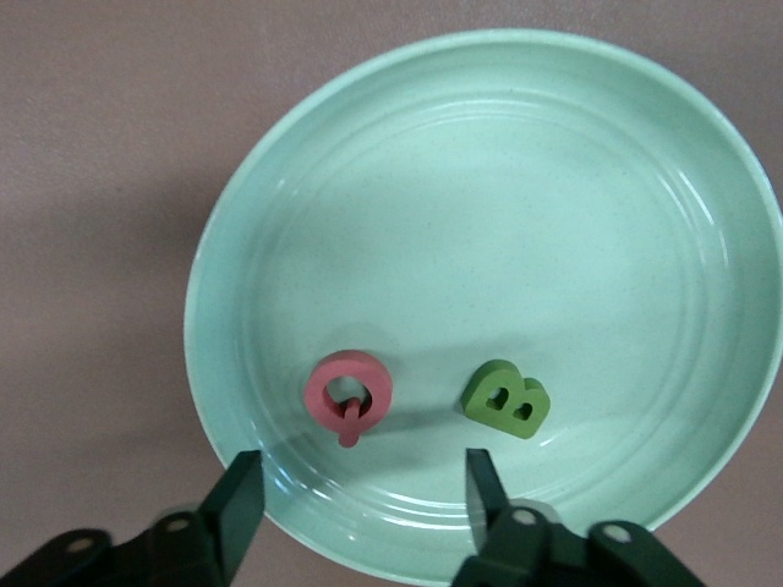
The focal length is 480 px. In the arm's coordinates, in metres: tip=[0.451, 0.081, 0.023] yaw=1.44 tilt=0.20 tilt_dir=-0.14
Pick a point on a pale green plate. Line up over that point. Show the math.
Pale green plate: pixel (529, 198)
Spot straight below the gripper: (365, 434)
Gap right in the image ≈ 0.058 m
Gap up in the image ≈ 0.088 m
Image right, in the arm's axes = (cos(yaw), sin(yaw)) = (cos(1.44), sin(1.44)) = (0.130, 0.991)
Image up, in the arm's axes = (-sin(yaw), cos(yaw)) = (-0.991, 0.130)
Move = gap right × image right + gap up × image up = 0.058 × (0.130, 0.991) + 0.088 × (-0.991, 0.130) = (-0.080, 0.069) m
Goal = tip + move = (0.451, 0.081) + (-0.080, 0.069) = (0.371, 0.150) m
Length of the move = √((-0.080)² + 0.069²) = 0.106 m
Lined up to begin with (within 0.02 m)? 0.106 ≥ 0.02, so no
